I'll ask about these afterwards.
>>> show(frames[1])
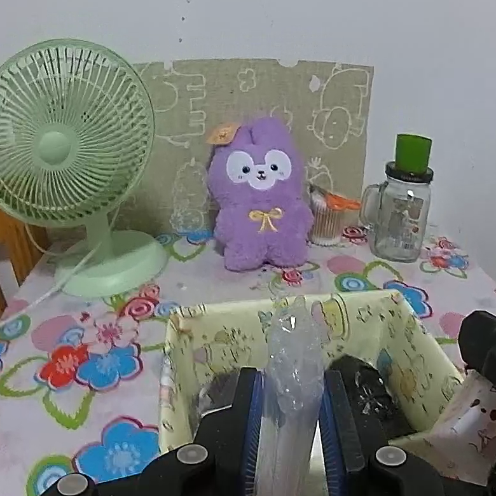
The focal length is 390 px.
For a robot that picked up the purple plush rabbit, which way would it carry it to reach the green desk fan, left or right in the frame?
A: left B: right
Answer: A
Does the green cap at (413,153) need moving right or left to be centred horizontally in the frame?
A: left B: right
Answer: A
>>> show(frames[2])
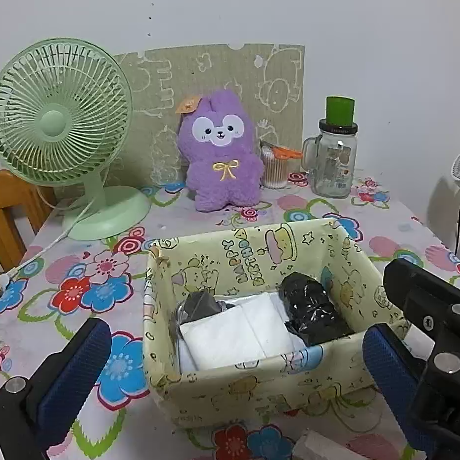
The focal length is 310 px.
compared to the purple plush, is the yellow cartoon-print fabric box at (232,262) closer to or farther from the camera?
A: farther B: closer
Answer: B
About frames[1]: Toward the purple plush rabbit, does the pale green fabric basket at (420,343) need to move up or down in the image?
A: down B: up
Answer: B
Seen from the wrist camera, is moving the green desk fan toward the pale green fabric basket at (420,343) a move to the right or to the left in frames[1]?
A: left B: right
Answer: B
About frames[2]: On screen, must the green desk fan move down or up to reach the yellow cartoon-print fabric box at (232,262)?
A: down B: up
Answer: A
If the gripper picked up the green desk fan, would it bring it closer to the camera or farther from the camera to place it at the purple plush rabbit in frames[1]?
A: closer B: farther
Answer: B
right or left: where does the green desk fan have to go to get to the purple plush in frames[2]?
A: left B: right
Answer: B
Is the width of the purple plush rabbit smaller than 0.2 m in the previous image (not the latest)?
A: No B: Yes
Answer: B
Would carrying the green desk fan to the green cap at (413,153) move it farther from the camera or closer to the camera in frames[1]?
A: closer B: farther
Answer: B
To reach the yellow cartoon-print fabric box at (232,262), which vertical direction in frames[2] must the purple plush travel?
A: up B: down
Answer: B
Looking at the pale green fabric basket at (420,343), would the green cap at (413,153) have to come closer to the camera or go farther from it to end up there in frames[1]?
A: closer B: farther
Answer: A
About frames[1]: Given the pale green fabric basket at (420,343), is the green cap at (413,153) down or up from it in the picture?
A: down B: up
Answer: B
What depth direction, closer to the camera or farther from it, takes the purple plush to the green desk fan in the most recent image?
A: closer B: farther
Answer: A
